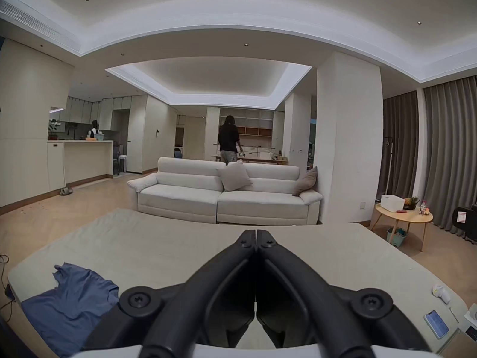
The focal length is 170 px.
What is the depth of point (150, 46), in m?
1.737
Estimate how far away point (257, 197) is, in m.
2.216
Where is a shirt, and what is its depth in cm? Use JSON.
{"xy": [227, 132], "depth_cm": 353.2}
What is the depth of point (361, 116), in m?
1.872
